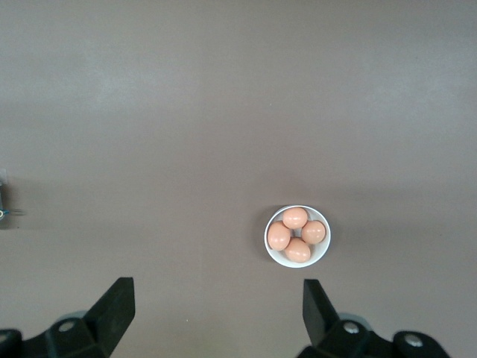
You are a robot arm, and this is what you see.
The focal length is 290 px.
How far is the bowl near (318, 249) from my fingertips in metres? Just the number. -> 0.405
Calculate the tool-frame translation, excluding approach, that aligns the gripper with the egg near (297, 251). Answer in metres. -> 0.115 to the right and 0.108 down
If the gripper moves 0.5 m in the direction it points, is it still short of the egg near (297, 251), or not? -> no
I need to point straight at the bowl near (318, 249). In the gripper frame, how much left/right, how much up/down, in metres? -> 0.159 to the right and 0.110 down
